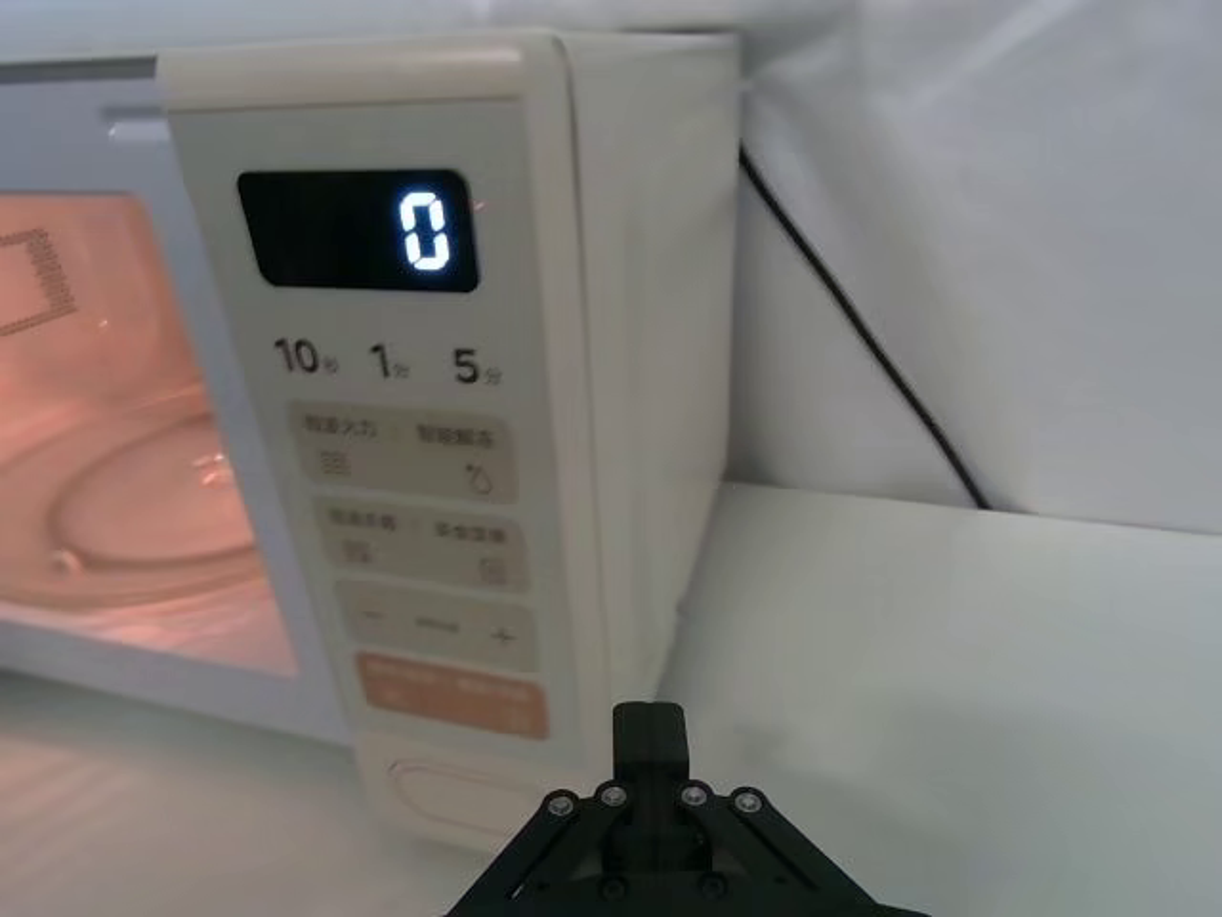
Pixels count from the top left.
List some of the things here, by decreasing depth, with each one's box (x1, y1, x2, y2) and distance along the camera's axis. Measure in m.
1. black power cord: [739, 147, 991, 510]; 0.391 m
2. white microwave oven: [0, 31, 739, 846]; 0.174 m

